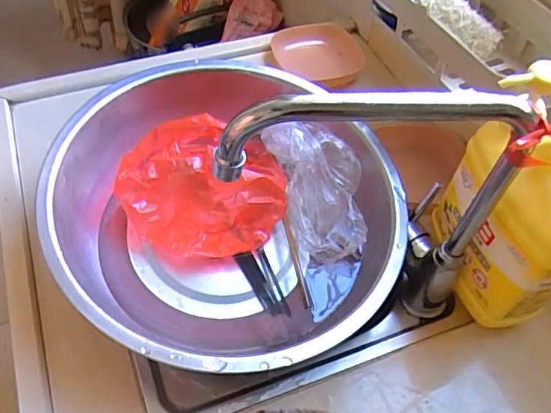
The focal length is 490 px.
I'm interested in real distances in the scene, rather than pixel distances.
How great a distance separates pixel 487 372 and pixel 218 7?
0.913 m

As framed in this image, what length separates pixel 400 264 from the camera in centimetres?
50.8

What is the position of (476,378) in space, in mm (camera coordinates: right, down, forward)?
(203, 175, 515)

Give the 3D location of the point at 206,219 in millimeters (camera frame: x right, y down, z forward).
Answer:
(-82, 15, 575)

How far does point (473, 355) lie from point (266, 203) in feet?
0.891

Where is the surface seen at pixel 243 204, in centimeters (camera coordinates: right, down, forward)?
(-3.7, -0.2, 56.3)

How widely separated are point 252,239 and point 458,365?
252mm

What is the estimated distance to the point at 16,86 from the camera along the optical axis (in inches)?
27.28

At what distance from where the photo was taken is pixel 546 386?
20.36 inches

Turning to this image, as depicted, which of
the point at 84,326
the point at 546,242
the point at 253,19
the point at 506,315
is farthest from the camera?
the point at 253,19

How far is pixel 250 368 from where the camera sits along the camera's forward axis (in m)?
0.423

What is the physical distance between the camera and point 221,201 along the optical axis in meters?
0.570

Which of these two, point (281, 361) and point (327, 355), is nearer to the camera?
point (281, 361)

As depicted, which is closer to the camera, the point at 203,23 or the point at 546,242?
the point at 546,242

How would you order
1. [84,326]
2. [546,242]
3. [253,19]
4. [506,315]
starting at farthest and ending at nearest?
[253,19]
[84,326]
[506,315]
[546,242]

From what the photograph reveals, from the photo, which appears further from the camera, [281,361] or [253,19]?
[253,19]

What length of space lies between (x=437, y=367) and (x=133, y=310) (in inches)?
12.63

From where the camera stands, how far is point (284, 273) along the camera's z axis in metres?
0.572

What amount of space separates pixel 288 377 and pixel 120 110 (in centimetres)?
36.2

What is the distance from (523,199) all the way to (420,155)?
0.944 feet

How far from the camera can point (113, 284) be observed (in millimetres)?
530

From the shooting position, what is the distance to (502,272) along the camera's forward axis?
464 mm

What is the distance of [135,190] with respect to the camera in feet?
1.816
